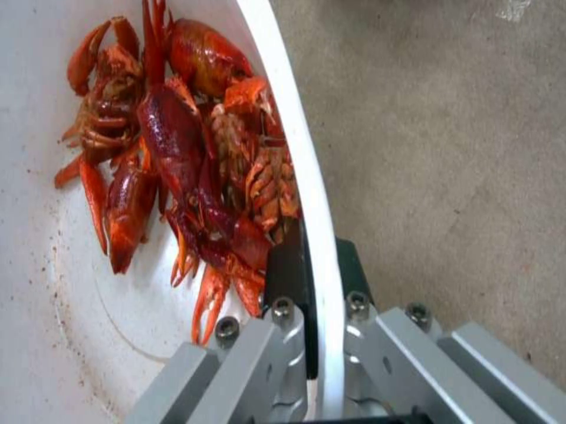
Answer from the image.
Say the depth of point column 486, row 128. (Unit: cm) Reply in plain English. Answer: Point column 486, row 128 is at a depth of 60.2 cm.
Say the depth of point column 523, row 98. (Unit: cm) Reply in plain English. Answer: Point column 523, row 98 is at a depth of 57.6 cm.
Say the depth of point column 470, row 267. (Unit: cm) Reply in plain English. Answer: Point column 470, row 267 is at a depth of 64.1 cm.
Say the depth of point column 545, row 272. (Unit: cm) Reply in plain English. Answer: Point column 545, row 272 is at a depth of 61.3 cm.
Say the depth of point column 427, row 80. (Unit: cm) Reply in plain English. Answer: Point column 427, row 80 is at a depth of 62.4 cm.
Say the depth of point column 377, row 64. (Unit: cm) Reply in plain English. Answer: Point column 377, row 64 is at a depth of 65.0 cm.
